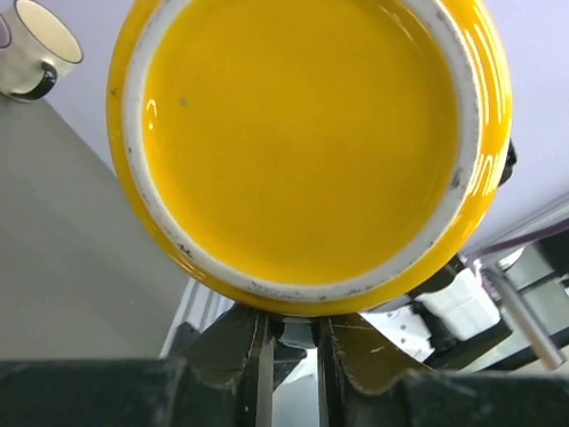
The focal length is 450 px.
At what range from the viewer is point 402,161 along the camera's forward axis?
0.293 ft

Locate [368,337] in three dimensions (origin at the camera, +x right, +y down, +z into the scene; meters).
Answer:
(0.017, 0.025, 0.089)

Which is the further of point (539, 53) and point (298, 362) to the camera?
point (539, 53)

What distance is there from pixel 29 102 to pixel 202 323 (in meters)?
0.363

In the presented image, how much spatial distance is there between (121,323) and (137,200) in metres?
0.435

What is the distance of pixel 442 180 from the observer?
86 millimetres

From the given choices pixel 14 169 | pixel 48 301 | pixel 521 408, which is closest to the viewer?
pixel 521 408

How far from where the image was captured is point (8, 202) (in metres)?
0.449

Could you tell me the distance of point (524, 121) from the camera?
678 mm

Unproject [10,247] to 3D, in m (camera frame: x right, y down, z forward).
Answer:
(-0.256, 0.032, 0.419)

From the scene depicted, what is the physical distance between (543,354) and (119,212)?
2.455ft

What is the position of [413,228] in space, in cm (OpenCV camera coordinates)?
(2.6, 0.3, 8.9)

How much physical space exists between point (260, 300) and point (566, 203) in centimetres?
79.1

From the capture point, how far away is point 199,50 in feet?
0.294

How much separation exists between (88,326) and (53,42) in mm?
337

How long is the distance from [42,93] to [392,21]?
532mm

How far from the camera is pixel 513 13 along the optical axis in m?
0.609

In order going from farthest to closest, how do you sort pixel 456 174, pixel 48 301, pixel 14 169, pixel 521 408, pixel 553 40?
pixel 553 40
pixel 14 169
pixel 48 301
pixel 456 174
pixel 521 408

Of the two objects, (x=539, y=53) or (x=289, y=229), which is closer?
(x=289, y=229)

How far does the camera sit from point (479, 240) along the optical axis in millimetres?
774

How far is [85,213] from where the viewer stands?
54.0 centimetres

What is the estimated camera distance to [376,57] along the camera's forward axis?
0.086 metres
